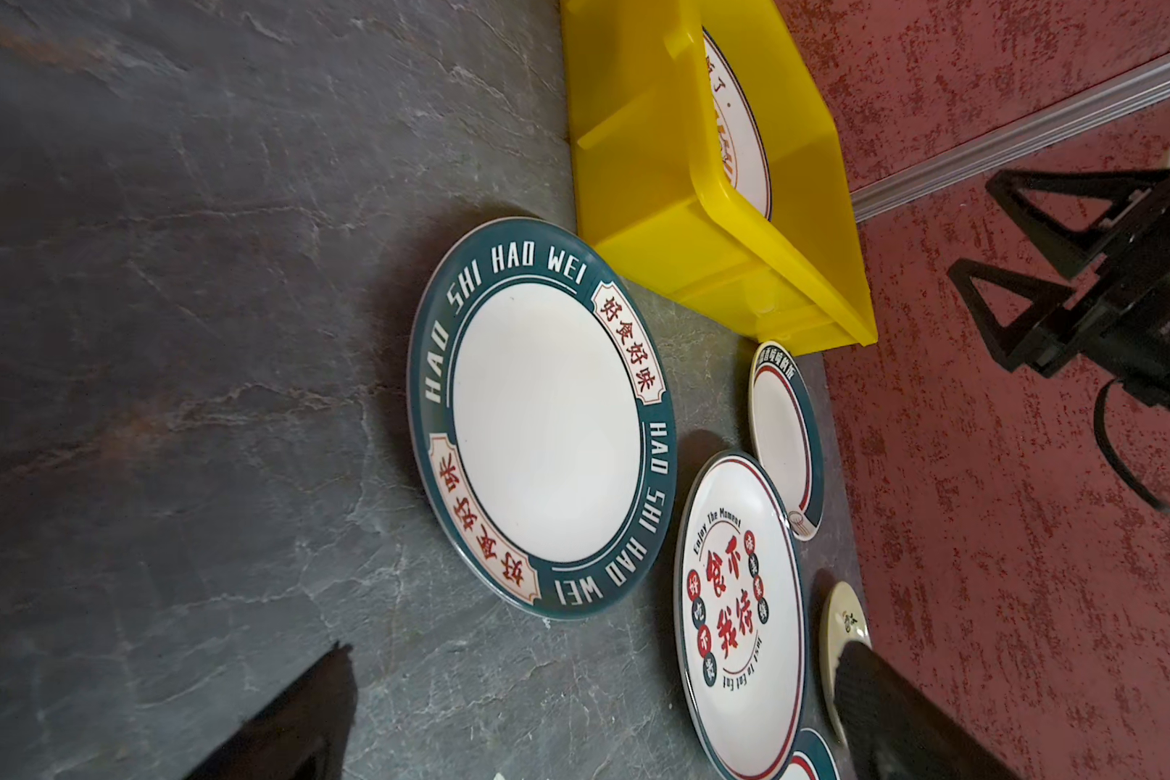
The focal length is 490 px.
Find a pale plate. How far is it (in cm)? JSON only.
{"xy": [540, 404], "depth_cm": 24.2}
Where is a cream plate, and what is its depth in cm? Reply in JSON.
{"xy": [844, 621], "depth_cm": 50.8}
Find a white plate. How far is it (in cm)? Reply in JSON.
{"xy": [782, 407], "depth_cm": 51.2}
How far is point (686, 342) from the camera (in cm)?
38.9
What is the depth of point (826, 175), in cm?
54.2
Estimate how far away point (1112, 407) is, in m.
0.57
